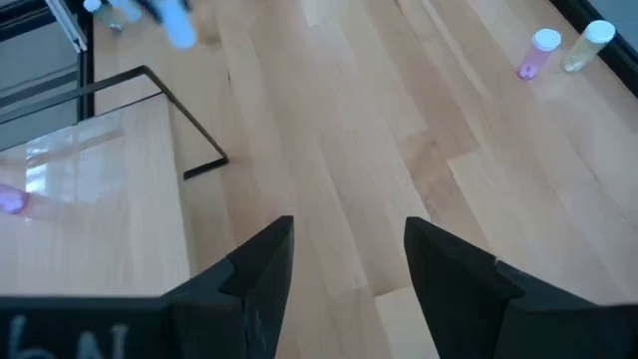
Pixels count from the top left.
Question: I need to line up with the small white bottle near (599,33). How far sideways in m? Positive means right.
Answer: 0.310

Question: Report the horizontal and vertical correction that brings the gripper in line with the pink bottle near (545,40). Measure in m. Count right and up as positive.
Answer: 0.255, 0.075

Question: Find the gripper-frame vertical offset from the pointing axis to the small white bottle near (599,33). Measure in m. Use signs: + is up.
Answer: 0.082

